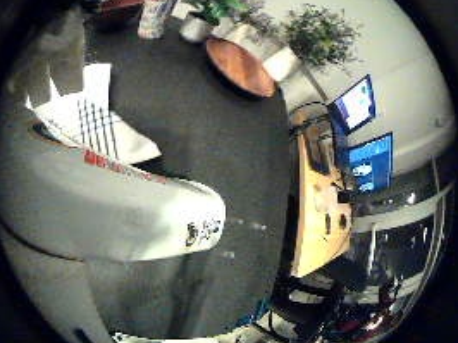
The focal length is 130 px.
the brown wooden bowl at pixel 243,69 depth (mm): 328
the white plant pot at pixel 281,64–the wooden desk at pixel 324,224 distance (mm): 717
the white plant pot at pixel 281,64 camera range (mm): 370
